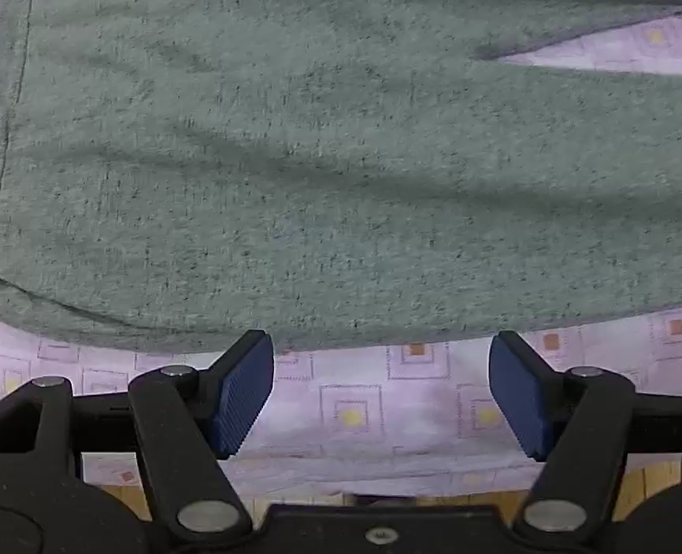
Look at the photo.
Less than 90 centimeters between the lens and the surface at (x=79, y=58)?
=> Yep
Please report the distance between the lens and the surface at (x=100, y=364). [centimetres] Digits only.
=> 37.5
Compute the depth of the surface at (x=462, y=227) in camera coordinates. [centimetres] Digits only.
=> 35.1
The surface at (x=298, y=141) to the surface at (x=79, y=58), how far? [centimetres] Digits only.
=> 20.9
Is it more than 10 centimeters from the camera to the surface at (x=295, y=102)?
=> Yep
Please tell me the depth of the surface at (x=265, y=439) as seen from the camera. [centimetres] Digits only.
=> 35.3
